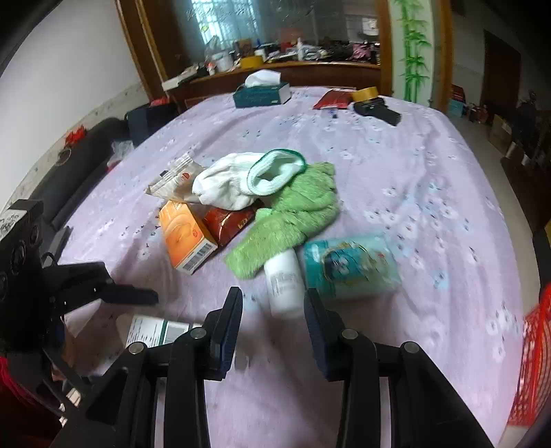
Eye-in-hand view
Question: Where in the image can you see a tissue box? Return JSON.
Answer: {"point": [263, 93]}

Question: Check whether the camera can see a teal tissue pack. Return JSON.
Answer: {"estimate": true}

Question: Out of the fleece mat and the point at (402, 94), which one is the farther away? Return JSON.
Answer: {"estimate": null}

